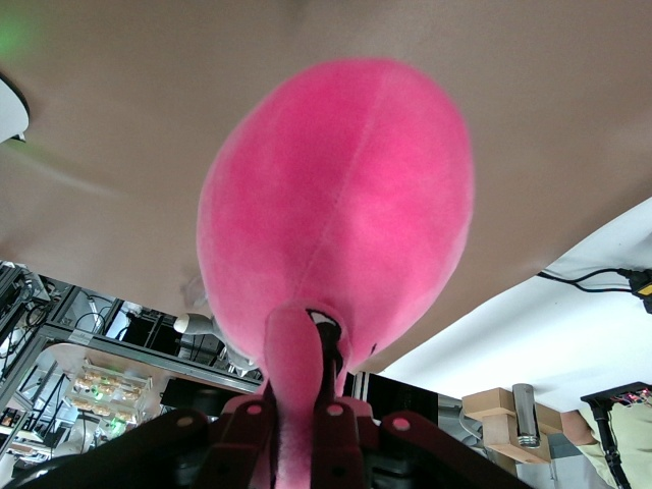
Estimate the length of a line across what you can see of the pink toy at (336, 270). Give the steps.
Real span ≈ 12.5 cm
Edge pixels: (205, 182), (413, 323)
Span in pixels = √((413 - 205)² + (323 - 182)²) = 251 px
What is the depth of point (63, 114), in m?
0.605
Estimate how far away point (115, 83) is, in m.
0.542
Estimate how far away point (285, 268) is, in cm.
15.9
